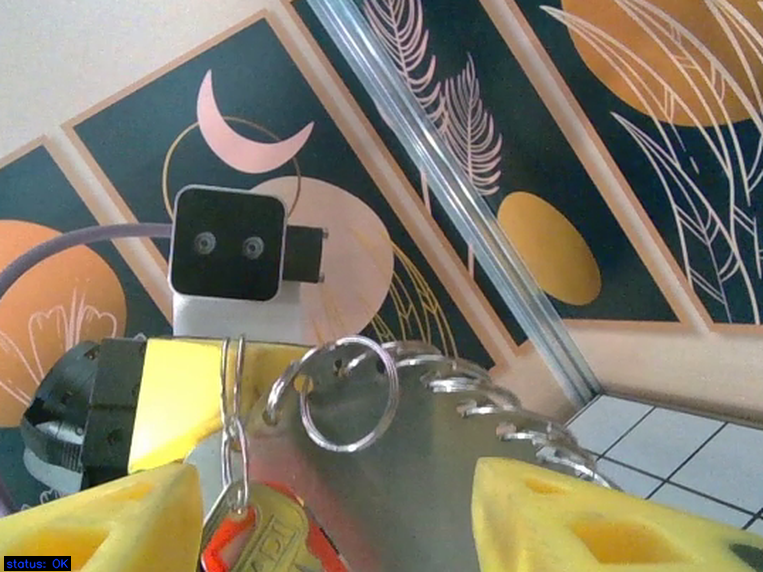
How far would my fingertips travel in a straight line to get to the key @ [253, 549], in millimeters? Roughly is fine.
I'd put it at 33 mm.
